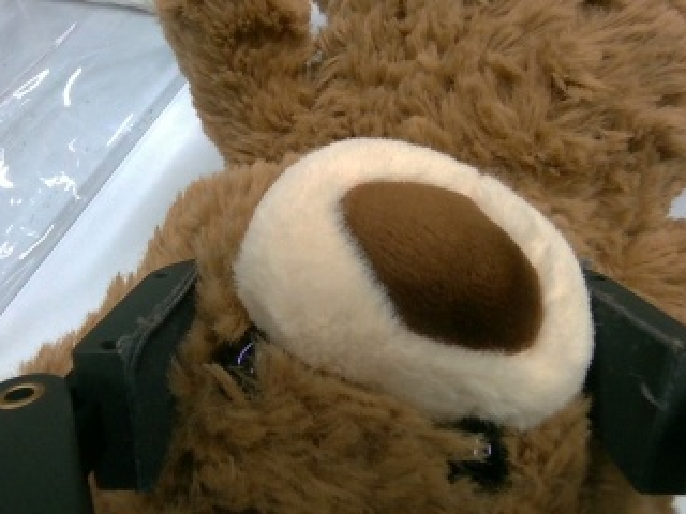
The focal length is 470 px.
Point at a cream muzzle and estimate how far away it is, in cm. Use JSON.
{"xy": [309, 270], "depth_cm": 7.7}
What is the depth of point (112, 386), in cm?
6.5
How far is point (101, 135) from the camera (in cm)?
25.2
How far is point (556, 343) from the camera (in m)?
0.07
